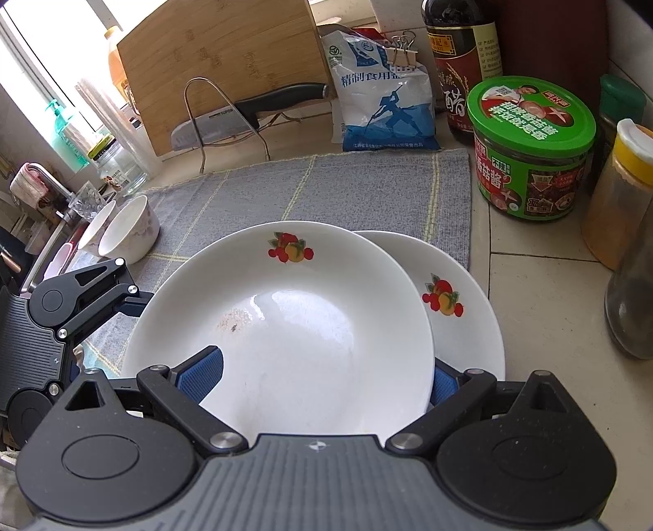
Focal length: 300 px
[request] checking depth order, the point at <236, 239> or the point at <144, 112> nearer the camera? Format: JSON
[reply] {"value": "point at <236, 239>"}
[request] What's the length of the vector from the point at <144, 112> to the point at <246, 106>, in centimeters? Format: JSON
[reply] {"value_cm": 24.1}
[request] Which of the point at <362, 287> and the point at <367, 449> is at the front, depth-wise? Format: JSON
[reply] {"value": "point at <367, 449>"}
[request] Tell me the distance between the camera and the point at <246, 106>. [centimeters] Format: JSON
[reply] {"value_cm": 35.6}
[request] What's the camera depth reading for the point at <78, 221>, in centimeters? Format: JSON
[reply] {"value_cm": 74.3}
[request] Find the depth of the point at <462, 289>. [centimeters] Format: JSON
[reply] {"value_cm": 14.9}
